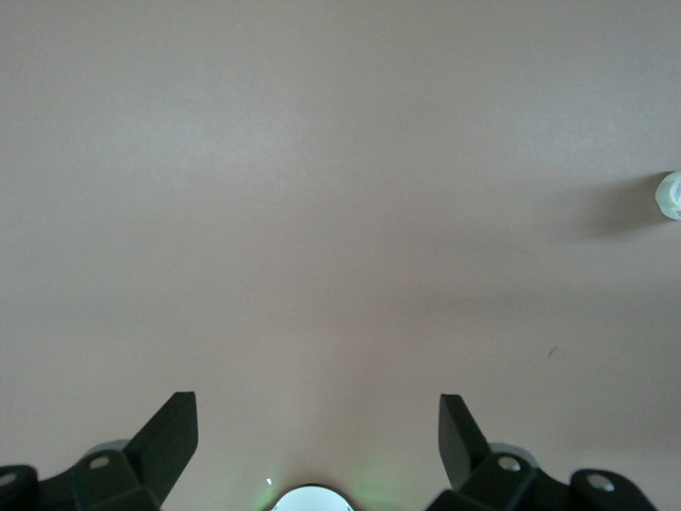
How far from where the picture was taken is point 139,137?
1.988 ft

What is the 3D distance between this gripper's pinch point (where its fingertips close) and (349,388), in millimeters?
527

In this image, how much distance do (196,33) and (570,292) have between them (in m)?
0.673

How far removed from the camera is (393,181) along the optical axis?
1.998 ft

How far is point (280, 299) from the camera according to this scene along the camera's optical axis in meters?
0.646

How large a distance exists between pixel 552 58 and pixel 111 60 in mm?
627

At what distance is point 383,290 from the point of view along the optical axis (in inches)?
25.17

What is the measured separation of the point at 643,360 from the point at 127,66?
2.964 ft

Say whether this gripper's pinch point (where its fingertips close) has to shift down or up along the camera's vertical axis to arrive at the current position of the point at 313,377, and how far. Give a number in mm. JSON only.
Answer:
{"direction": "down", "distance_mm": 128}

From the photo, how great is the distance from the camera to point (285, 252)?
0.632 meters

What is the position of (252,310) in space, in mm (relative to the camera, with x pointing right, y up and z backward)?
(-144, -79, -650)

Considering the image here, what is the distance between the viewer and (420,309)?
64.3cm

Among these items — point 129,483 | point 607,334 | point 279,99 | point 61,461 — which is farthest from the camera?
point 61,461

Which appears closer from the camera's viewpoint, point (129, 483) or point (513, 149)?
point (129, 483)

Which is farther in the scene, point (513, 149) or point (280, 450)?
point (280, 450)

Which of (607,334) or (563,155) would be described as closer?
(563,155)

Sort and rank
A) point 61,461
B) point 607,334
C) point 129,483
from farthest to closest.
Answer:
point 61,461, point 607,334, point 129,483

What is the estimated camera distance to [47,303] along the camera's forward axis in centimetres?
65.6

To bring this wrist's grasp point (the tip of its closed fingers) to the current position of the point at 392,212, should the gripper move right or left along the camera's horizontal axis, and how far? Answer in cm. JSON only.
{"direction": "right", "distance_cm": 8.2}

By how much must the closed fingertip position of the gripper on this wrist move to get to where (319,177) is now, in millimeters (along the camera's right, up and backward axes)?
(-25, 185, -446)

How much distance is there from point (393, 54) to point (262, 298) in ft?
1.334

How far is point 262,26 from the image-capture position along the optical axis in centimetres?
57.4

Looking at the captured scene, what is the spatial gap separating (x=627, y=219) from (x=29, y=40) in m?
0.908

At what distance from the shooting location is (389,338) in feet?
2.142

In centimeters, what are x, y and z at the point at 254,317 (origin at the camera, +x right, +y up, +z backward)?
(-14.1, -9.1, -65.2)

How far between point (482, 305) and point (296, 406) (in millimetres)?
342

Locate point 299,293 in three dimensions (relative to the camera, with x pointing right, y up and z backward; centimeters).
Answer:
(-6.9, -5.2, -64.3)
